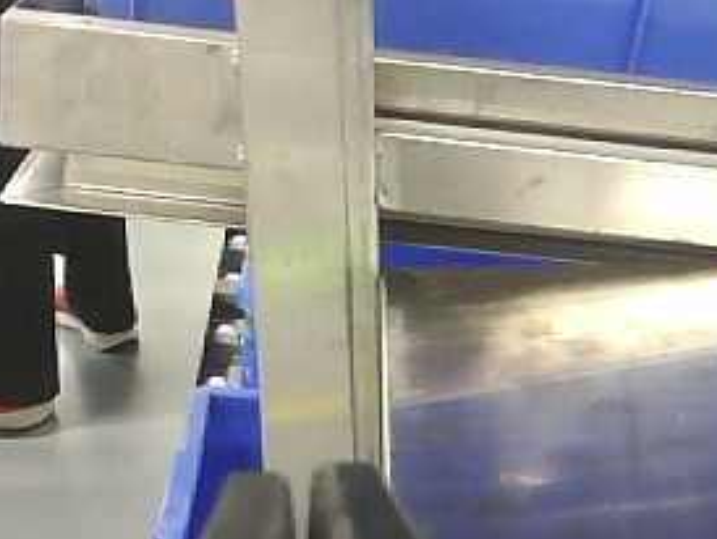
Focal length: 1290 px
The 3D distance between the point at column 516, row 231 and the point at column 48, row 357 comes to 154.9 centimeters.
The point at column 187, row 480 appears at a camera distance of 100.7 centimeters.
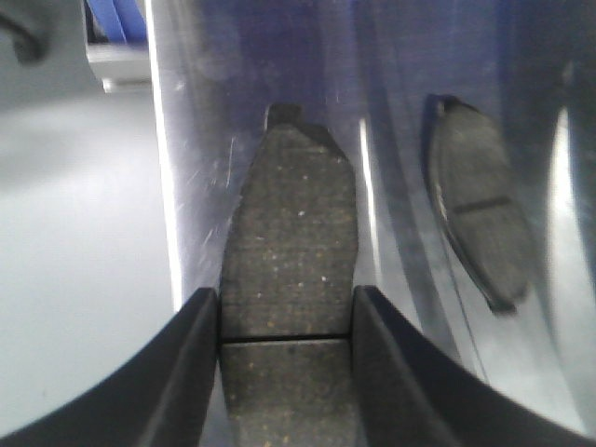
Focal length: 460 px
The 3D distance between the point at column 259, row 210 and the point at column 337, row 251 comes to 2.2 centimeters.
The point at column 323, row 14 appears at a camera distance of 26.1 centimeters.
